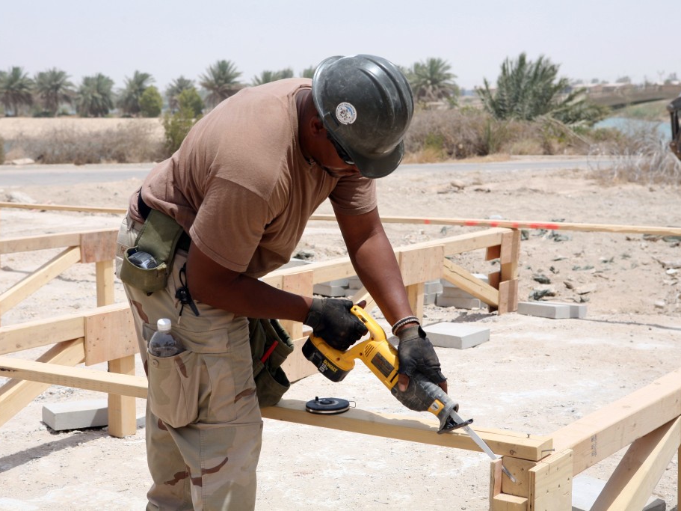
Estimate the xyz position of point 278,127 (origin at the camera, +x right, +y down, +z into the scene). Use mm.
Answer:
(-170, -350, 2050)

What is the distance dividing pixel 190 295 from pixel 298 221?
389 millimetres

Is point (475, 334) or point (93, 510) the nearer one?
point (93, 510)

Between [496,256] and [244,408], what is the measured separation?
18.7 feet

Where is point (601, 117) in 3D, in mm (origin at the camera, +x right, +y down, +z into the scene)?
(10876, -5767, 31457)

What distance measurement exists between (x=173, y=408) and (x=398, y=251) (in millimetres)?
3915

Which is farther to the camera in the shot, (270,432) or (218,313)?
(270,432)

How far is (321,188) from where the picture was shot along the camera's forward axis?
7.59 feet

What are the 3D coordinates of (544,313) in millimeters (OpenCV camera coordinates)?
(2038, 575, 7527)

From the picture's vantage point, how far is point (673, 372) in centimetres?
287

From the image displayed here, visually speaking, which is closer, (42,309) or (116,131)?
(42,309)

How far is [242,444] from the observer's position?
2.29 metres

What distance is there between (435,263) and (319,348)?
4.22 m

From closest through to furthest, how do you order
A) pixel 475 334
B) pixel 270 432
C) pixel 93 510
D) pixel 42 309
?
pixel 93 510, pixel 270 432, pixel 475 334, pixel 42 309

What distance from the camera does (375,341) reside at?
2.22 m

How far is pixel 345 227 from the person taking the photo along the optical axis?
2591 millimetres

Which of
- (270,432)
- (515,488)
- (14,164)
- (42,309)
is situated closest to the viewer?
(515,488)

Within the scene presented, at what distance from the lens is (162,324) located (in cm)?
219

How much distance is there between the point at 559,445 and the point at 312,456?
237 centimetres

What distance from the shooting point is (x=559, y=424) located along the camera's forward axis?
183 inches

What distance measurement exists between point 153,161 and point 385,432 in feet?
87.1

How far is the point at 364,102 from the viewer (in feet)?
6.77

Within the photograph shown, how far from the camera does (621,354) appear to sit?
6145mm
